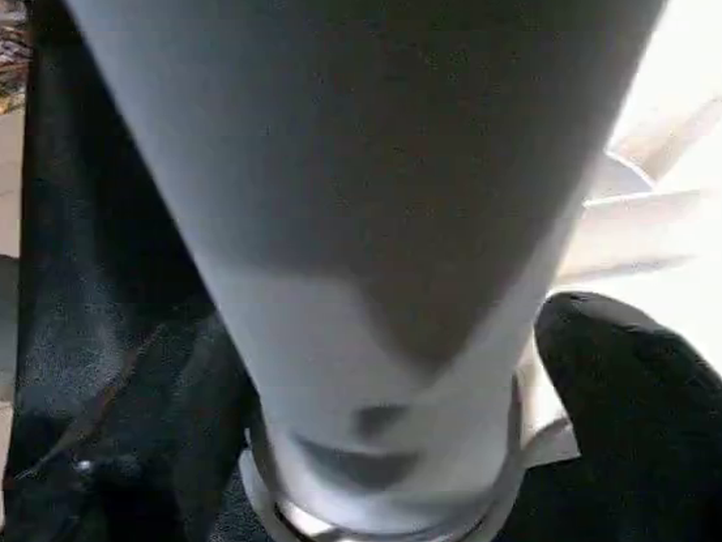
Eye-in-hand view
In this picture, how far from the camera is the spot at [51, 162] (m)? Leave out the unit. 0.183
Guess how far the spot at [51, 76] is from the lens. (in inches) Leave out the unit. 7.9
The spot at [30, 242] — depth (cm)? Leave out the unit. 16.8
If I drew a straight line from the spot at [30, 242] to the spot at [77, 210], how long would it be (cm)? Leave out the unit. 1.7
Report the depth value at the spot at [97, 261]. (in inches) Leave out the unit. 6.5
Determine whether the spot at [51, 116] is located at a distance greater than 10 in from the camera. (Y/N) N.
